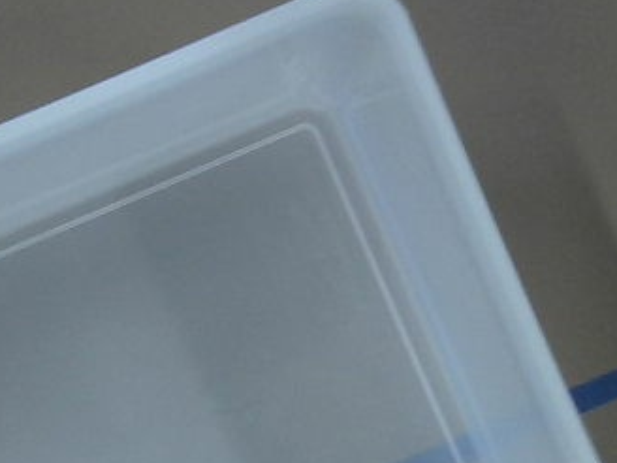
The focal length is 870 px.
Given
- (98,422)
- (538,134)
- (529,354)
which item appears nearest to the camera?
(529,354)

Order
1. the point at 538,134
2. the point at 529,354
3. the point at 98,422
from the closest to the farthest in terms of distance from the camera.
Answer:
1. the point at 529,354
2. the point at 98,422
3. the point at 538,134

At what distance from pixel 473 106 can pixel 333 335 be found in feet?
0.319

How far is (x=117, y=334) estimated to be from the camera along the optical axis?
0.306 meters

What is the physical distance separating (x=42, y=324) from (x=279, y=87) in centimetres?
11.7

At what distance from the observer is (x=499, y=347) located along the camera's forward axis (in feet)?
0.796

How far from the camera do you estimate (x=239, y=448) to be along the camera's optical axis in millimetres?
308

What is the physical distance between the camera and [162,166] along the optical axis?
0.311m

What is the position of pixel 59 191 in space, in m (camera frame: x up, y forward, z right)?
(0.014, 0.303, -0.087)

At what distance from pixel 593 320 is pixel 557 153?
6.3cm

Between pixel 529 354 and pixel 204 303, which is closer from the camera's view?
pixel 529 354

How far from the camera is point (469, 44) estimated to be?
32.4cm

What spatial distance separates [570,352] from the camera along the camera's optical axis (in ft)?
1.056

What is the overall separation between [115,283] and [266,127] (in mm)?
77

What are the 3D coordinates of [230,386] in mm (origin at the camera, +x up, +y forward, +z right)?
(-55, 309, -28)

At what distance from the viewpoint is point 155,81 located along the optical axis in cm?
21.7

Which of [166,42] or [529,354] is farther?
[166,42]

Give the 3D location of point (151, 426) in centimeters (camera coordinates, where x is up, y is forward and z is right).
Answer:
(-6.9, 30.6, -5.6)

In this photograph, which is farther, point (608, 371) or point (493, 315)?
point (608, 371)

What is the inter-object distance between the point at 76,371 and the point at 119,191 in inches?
2.59

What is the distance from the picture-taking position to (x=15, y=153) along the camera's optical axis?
0.724ft

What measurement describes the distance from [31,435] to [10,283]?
5.4 cm

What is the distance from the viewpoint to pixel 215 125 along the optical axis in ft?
0.999
